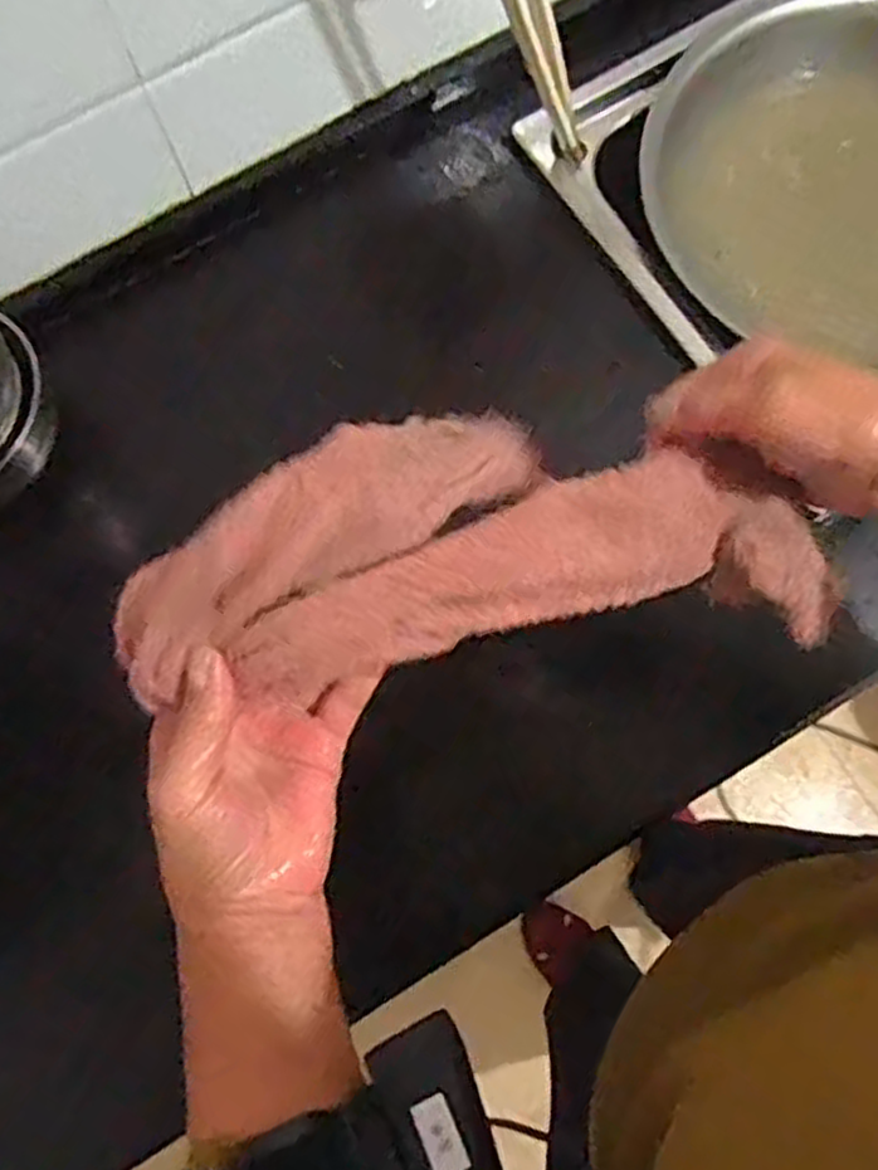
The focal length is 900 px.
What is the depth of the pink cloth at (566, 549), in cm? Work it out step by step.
Opposite edges: (113, 626), (819, 544)
Actual size ≈ 31.3 cm
Apparent size = sqrt((819 - 113)^2 + (626 - 544)^2) = 711 px
Distance from the camera = focal length * actual size / apparent size = 900 * 31.3 / 711 = 39.6 cm
